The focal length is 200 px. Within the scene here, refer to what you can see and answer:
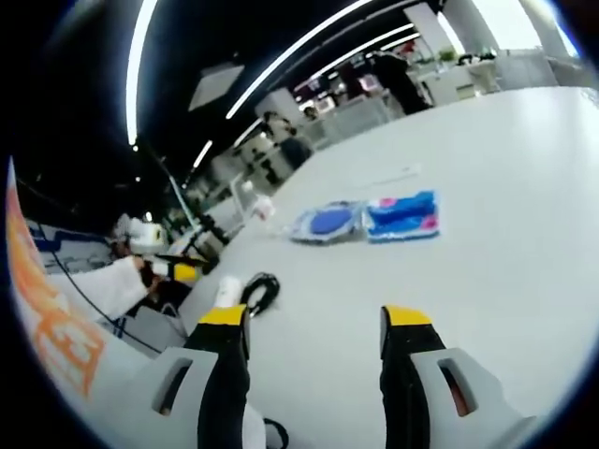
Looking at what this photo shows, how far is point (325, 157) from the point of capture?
3.288 feet

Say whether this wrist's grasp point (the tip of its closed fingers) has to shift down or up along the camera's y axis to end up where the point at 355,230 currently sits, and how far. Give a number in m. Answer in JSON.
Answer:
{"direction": "up", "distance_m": 0.035}

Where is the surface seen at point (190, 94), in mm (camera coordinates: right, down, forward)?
(-2102, -2190, 2491)

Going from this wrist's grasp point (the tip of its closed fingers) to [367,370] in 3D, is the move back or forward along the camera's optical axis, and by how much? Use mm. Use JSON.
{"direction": "forward", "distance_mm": 36}

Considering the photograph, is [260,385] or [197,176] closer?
[260,385]

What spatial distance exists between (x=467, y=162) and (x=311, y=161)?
0.901m

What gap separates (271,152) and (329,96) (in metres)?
1.855

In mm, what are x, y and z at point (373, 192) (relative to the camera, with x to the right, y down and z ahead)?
(151, -65, 451)

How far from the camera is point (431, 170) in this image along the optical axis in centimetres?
37.2

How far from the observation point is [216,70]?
2254 millimetres

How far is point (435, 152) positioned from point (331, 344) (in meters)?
0.490

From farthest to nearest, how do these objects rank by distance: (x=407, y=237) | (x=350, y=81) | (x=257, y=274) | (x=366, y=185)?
(x=350, y=81) > (x=366, y=185) > (x=257, y=274) > (x=407, y=237)

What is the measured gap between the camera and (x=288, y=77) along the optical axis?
12.887 feet

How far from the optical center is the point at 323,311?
0.272 metres

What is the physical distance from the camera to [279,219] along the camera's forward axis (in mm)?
677

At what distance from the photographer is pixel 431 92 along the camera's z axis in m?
1.982

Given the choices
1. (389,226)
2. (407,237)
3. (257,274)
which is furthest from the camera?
(257,274)

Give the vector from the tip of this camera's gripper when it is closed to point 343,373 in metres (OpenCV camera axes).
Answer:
(0.027, 0.122, 0.048)

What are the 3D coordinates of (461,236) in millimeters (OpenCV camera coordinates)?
(212, 23, 218)

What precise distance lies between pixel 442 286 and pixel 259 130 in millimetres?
5074

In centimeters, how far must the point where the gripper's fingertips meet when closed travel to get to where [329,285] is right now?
18.8

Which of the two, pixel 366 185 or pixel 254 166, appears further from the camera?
pixel 254 166

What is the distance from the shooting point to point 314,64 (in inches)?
150.51

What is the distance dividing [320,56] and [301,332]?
553.5 centimetres

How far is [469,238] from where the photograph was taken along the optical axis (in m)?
0.206

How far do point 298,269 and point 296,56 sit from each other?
5.333 m

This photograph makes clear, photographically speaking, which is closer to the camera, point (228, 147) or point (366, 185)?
point (366, 185)
